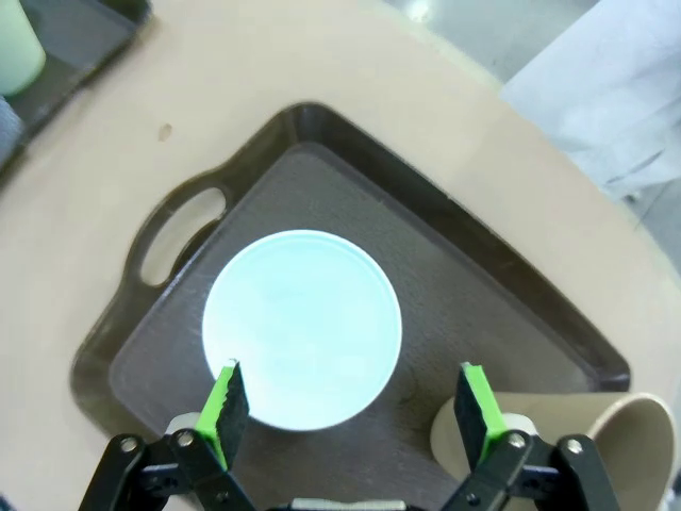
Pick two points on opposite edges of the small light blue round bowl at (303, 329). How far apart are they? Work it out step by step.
Real size ≈ 11.1 cm
Edge pixels: (235, 256), (372, 400)
Apparent size = √((372 − 235)² + (400 − 256)²) = 199 px
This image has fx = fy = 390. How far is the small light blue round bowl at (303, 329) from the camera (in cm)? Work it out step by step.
Depth = focal length × real size ÷ apparent size = 390 × 11.1 ÷ 199 = 21.8 cm
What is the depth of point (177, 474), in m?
0.083
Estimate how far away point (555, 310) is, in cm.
28.5
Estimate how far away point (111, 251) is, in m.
0.251
